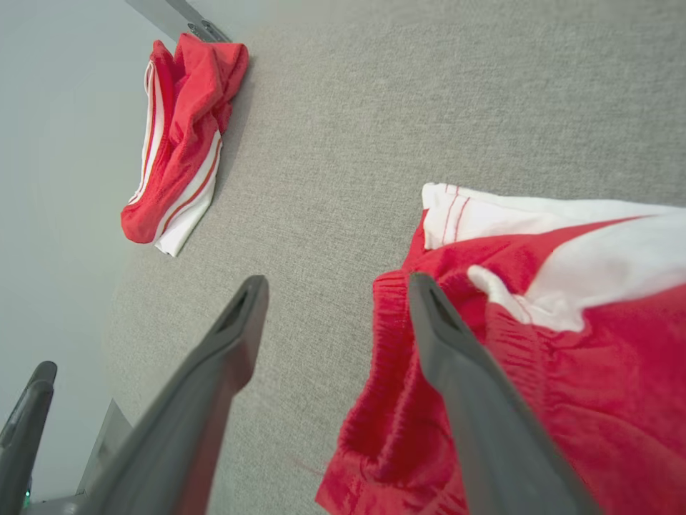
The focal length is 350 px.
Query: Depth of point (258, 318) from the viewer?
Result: 0.093 m
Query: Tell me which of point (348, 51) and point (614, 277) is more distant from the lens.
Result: Point (348, 51)
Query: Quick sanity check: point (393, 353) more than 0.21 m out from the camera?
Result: No
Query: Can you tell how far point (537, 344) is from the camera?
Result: 0.115 m
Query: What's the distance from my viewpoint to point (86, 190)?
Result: 0.747 m
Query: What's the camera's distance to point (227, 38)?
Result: 0.918 m
